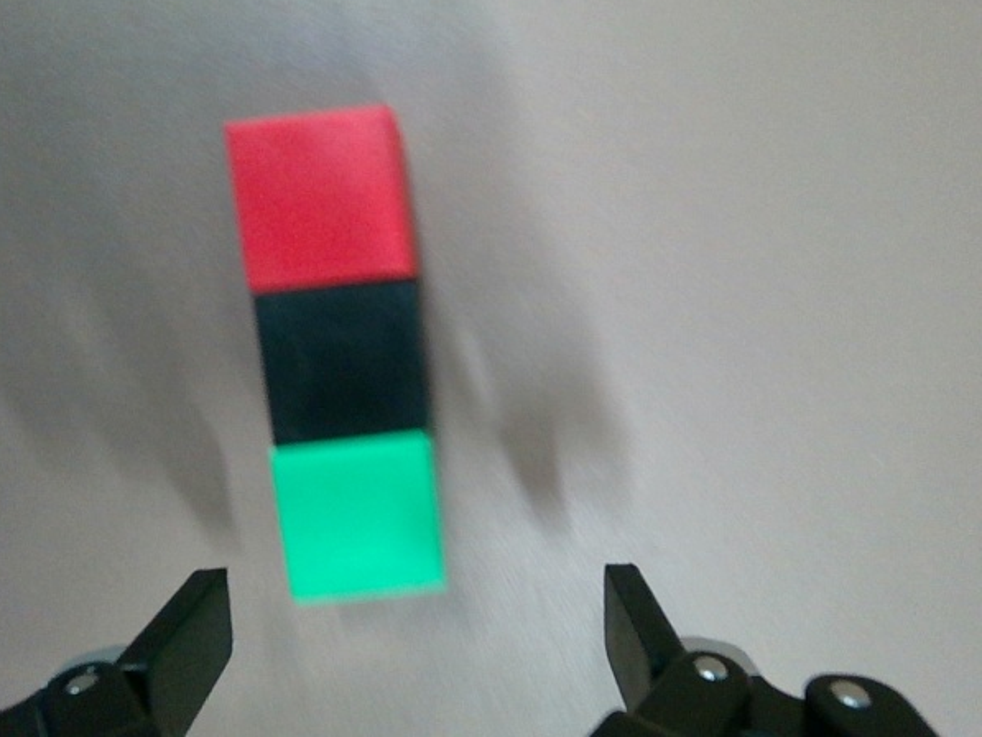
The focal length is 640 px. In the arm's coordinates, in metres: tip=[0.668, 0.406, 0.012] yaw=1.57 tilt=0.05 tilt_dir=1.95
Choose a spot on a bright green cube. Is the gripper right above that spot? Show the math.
Bright green cube: pixel (354, 497)
Going straight down, the gripper lands at: (418, 551)
Error right in the picture ≈ -0.012 m
Error up in the picture ≈ 0.030 m
Picture right, in the arm's axes = (cos(yaw), sin(yaw)) = (cos(1.57), sin(1.57)) = (0.001, 1.000)
Picture up, in the arm's axes = (-sin(yaw), cos(yaw)) = (-1.000, 0.001)
Move = error right × picture right + error up × picture up = -0.012 × (0.001, 1.000) + 0.030 × (-1.000, 0.001) = (-0.030, -0.012) m
Goal = tip + move = (0.668, 0.406) + (-0.030, -0.012) = (0.638, 0.394) m
Distance to move = √((-0.030)² + (-0.012)²) = 0.032 m
Lined up (within 0.02 m)? 0.032 ≥ 0.02, so no
